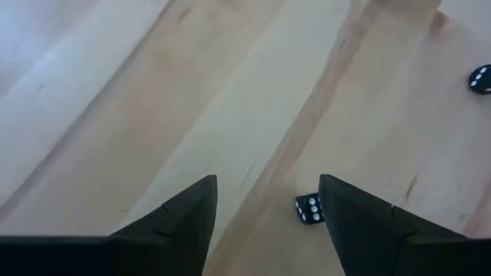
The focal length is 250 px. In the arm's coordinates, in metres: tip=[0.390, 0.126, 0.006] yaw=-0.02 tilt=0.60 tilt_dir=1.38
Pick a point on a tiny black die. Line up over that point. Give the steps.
Tiny black die: pixel (307, 208)
Spot straight below the gripper: (263, 186)
Offset right in the picture ≈ 0.018 m
Offset up in the picture ≈ -0.012 m
Picture right, in the arm's axes = (cos(yaw), sin(yaw)) = (cos(-0.02), sin(-0.02)) = (1.000, -0.020)
Picture up, in the arm's axes = (-sin(yaw), cos(yaw)) = (0.020, 1.000)
Move = offset right × picture right + offset up × picture up = 0.018 × (1.000, -0.020) + (-0.012) × (0.020, 1.000) = (0.018, -0.012) m
Target = tip + move = (0.390, 0.126) + (0.018, -0.012) = (0.408, 0.114) m
Length of the move = √(0.018² + (-0.012)²) = 0.022 m
Already lined up (within 0.02 m)? 0.022 ≥ 0.02, so no
